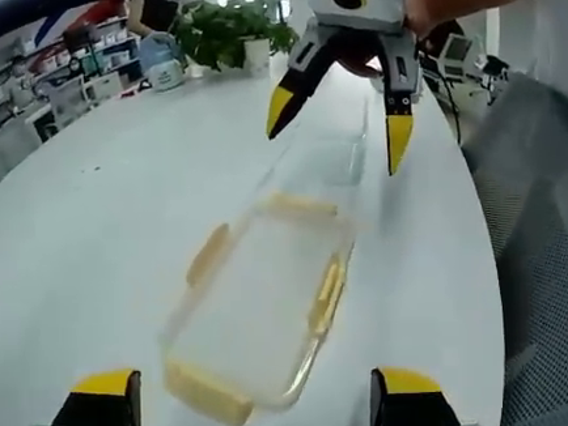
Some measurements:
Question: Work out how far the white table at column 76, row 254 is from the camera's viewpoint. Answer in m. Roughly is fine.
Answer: 0.26

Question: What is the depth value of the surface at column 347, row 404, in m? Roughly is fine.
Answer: 0.14

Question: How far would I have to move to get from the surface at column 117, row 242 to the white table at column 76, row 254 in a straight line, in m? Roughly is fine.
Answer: 0.06

